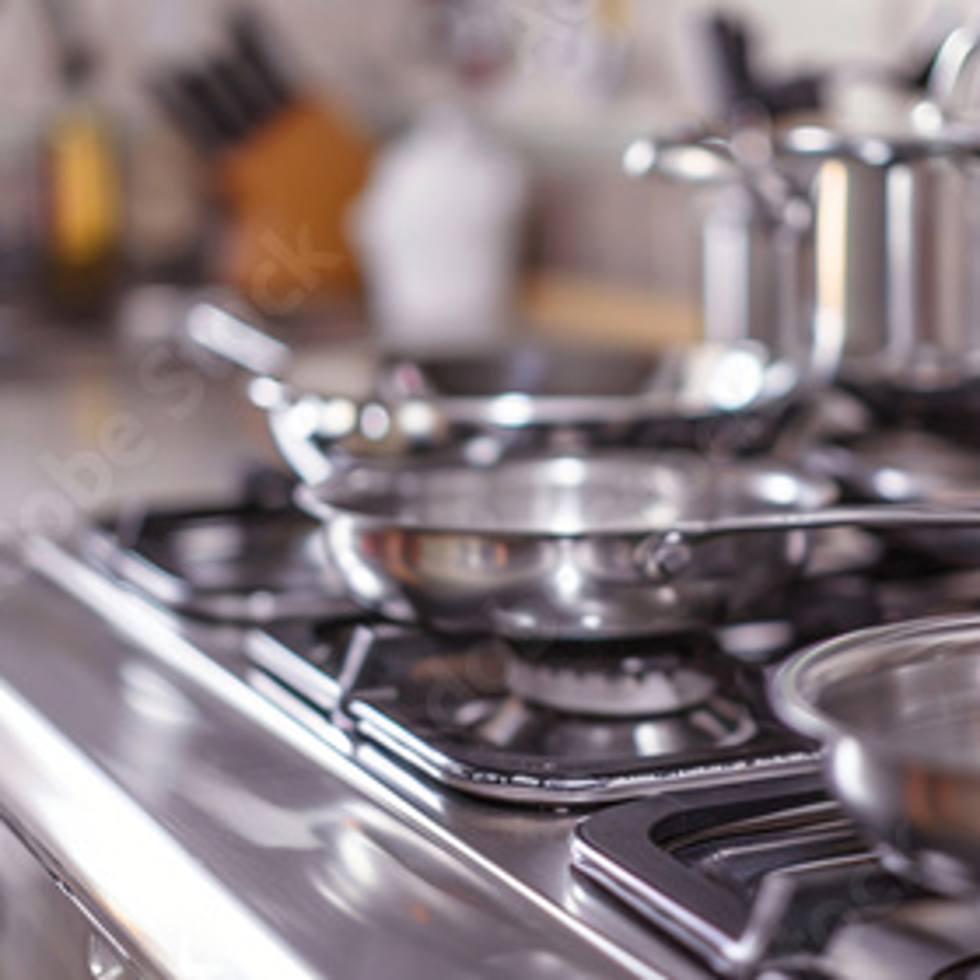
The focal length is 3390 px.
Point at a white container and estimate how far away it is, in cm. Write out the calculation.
Location: (442, 236)
Edge pixels: (432, 351), (453, 106)
Apparent span = √((453 − 432)² + (351 − 106)²) = 246 px
Physical span ≈ 18.0 cm
Distance = focal length × physical span / apparent span = 3390 × 18.0 / 246 = 248.0 cm
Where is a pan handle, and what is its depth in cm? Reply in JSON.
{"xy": [869, 516], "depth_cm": 114.7}
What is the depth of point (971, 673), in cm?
105.5
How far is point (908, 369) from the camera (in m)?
1.386
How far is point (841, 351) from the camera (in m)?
1.418
